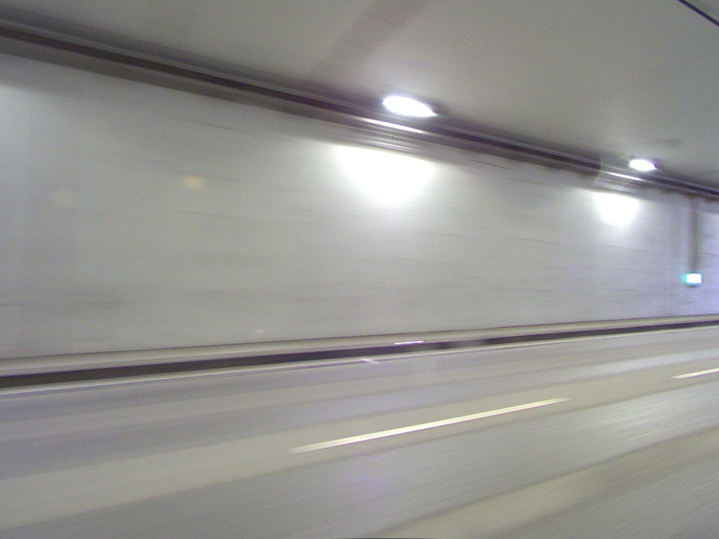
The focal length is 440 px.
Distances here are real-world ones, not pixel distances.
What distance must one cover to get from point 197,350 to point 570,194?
1089 cm

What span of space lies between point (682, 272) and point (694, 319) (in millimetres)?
2736

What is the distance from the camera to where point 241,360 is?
7.42 m

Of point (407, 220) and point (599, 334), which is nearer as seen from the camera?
point (407, 220)

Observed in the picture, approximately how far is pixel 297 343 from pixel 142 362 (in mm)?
2665

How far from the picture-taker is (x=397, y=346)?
896cm

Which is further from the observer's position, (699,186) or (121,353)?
(699,186)

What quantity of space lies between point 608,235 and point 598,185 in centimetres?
153

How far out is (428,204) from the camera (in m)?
10.4

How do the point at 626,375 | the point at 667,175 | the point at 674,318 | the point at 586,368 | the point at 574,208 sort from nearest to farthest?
the point at 626,375
the point at 586,368
the point at 574,208
the point at 674,318
the point at 667,175

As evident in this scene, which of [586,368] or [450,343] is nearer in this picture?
[586,368]

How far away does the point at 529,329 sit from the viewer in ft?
36.3

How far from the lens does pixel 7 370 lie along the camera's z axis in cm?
677

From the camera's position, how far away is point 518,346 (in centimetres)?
941

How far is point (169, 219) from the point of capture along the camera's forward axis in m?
7.85

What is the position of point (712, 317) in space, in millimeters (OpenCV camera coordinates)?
(12161, 1586, 14460)

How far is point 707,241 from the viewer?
16.5 meters

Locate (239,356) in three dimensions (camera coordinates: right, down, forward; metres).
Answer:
(-2.12, 1.48, 8.01)

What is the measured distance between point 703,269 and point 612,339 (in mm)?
9559

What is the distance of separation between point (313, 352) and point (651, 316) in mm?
12279

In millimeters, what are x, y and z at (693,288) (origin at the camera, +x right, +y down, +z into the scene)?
(12623, 672, 15936)

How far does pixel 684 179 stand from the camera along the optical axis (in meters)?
15.5

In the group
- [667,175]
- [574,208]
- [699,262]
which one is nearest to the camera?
[574,208]
